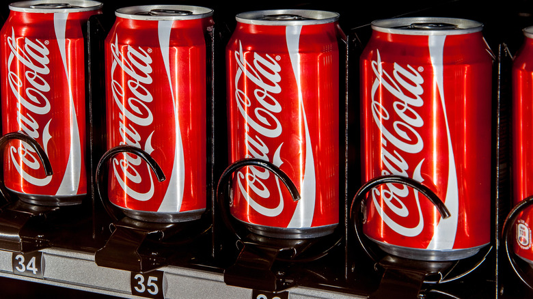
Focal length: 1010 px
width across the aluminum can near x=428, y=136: 0.06 m
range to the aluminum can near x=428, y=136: 0.47 m
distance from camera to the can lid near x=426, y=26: 0.50 m
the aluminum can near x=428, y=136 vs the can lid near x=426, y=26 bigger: the aluminum can
